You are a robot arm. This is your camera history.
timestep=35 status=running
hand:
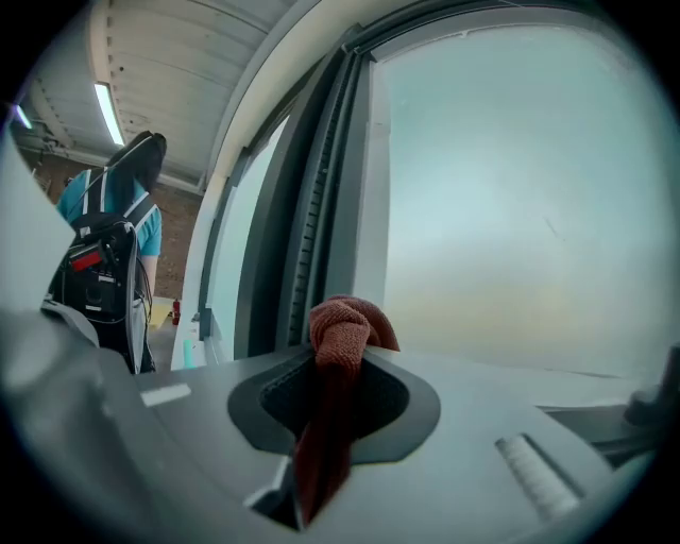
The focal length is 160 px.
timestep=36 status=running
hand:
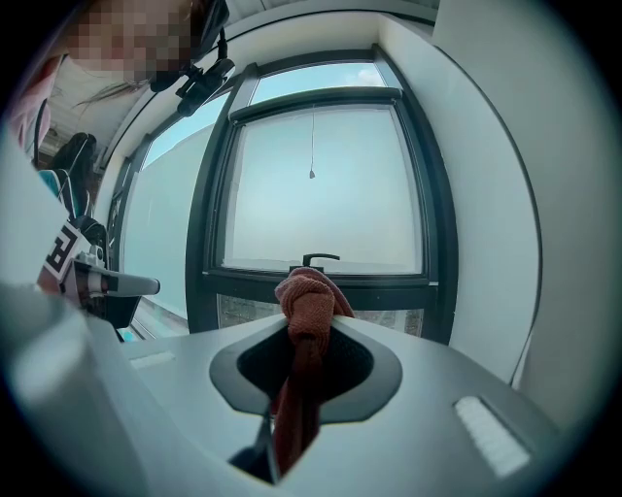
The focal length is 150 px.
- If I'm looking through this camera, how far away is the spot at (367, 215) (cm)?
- 50.0 centimeters.
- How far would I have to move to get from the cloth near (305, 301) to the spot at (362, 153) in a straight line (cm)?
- 62.7 centimeters.
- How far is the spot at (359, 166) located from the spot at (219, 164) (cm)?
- 60.8 centimeters.
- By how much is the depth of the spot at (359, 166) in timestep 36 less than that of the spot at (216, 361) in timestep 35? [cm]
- 47.4 centimeters.
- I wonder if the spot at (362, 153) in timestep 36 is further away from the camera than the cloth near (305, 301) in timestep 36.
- Yes.
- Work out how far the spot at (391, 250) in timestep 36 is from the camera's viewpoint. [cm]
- 47.6 centimeters.
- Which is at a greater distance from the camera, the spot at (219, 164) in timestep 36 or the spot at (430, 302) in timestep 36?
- The spot at (219, 164) in timestep 36.
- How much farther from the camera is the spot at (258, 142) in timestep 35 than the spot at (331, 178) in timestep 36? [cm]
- 81.0 centimeters.
